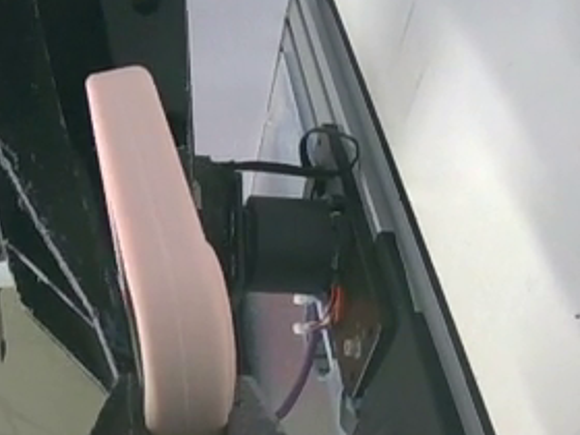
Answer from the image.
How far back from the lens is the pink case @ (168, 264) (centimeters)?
11.4 cm
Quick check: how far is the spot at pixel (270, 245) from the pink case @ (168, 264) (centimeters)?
38.3 cm
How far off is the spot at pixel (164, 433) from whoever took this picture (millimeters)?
114 mm
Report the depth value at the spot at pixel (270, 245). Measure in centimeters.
49.7 cm
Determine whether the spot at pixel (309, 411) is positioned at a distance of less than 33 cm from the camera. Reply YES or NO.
NO
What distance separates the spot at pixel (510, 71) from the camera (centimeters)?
34.6 cm
